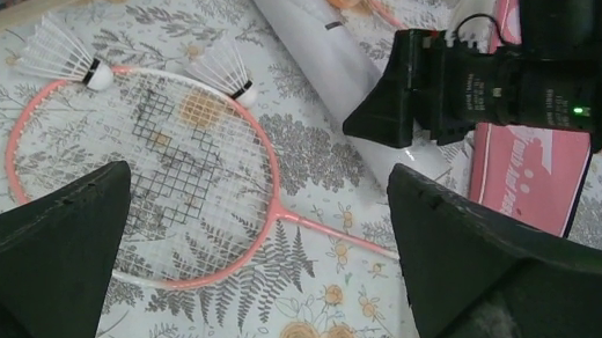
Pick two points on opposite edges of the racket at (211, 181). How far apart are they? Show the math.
True span ≈ 18.8 cm
Edges: (134, 281), (257, 123)
Span in pixels = √((257 − 134)² + (281 − 123)²) = 200 px
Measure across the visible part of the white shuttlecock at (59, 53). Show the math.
True span ≈ 7.7 cm
Edges: (27, 40), (112, 75)
Span in pixels = √((112 − 27)² + (75 − 40)²) = 92 px
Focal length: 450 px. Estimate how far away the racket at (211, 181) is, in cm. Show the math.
Depth = focal length × true span ÷ span in pixels = 450 × 18.8 ÷ 200 = 42.3 cm
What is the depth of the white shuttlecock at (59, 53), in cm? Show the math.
Depth = focal length × true span ÷ span in pixels = 450 × 7.7 ÷ 92 = 37.7 cm
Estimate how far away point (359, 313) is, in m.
0.427
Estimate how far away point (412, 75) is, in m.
0.376
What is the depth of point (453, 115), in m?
0.388
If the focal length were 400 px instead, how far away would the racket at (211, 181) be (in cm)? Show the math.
Depth = focal length × true span ÷ span in pixels = 400 × 18.8 ÷ 200 = 37.6 cm
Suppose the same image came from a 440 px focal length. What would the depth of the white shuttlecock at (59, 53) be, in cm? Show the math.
Depth = focal length × true span ÷ span in pixels = 440 × 7.7 ÷ 92 = 36.8 cm
